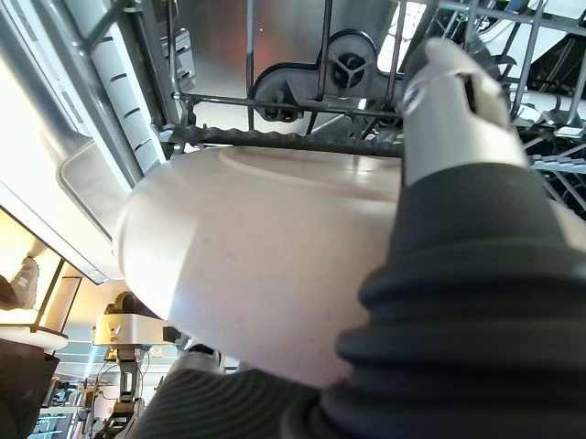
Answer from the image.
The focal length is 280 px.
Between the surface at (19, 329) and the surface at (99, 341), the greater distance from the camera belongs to the surface at (99, 341).
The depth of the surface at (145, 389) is 1.96 meters.
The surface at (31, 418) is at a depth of 1.20 meters.
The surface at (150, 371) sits 2.01 meters from the camera.
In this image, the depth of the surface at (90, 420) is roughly 1.98 meters.
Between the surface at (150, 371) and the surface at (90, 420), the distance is 0.54 meters.
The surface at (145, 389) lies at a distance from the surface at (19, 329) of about 1.02 meters.
